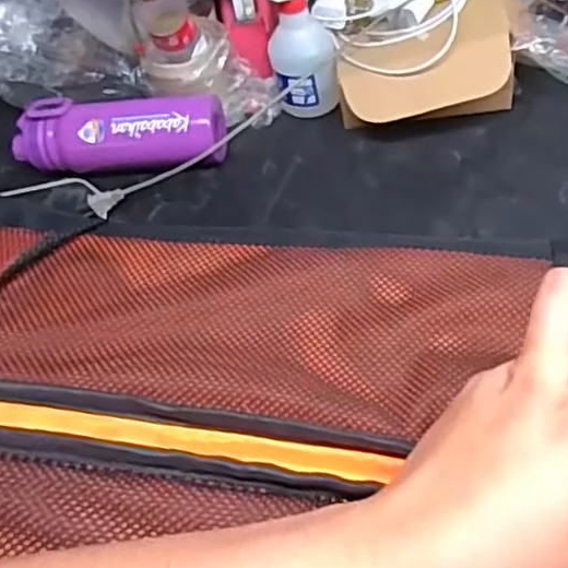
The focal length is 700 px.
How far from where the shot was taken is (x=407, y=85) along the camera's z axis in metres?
0.751

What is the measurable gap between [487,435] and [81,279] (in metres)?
0.220

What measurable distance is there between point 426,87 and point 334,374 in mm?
516

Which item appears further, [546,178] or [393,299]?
[546,178]

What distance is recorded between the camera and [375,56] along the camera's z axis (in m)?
0.783

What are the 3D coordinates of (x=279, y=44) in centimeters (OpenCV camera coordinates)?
(-0.5, -27.6, 78.8)

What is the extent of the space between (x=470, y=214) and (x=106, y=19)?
485mm

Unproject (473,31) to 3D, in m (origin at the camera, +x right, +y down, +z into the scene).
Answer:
(0.211, -0.283, 0.740)

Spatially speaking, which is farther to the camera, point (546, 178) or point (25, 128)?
point (25, 128)

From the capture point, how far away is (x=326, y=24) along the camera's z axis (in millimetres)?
817

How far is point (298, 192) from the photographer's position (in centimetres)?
78.3

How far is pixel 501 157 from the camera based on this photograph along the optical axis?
766 millimetres

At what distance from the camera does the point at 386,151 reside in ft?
2.605

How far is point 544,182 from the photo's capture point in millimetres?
733

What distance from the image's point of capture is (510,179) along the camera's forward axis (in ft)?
2.448

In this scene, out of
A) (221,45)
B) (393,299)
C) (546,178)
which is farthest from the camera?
(221,45)

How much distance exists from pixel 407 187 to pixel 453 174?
0.185ft

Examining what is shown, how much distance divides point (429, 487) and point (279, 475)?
2.79 inches

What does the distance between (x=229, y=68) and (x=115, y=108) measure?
0.456ft

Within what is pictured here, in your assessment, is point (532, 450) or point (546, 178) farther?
point (546, 178)

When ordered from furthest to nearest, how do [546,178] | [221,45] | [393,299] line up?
[221,45], [546,178], [393,299]

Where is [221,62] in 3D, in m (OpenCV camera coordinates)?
(-0.072, -0.261, 0.818)

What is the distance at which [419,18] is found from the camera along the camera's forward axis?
2.538 ft
